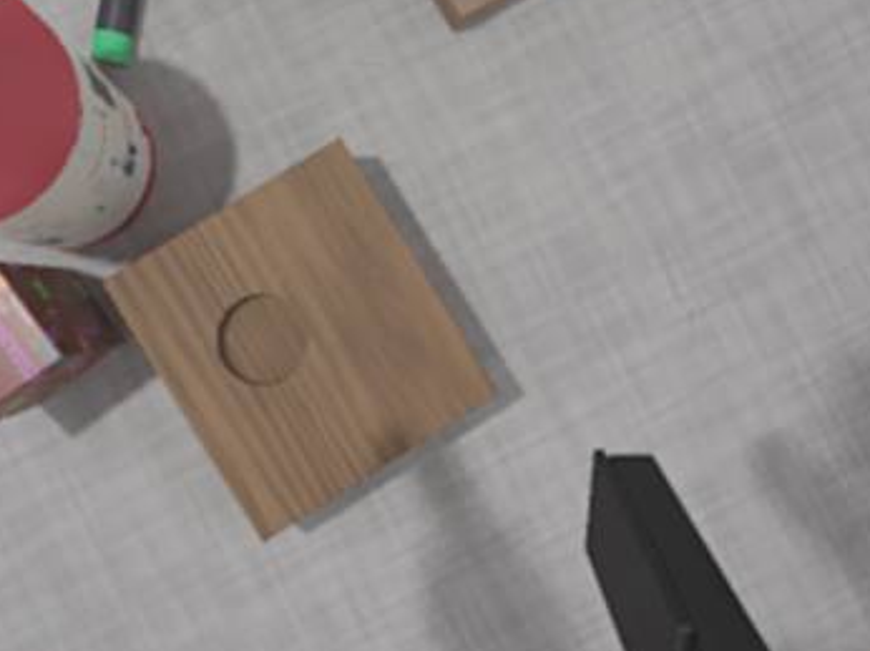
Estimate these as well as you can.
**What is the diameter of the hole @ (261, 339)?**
30 mm

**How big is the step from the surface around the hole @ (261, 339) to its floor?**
10 mm

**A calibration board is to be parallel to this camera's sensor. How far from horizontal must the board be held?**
6°

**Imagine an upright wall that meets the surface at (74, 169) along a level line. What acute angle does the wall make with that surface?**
0°

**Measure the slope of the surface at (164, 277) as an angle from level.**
0°

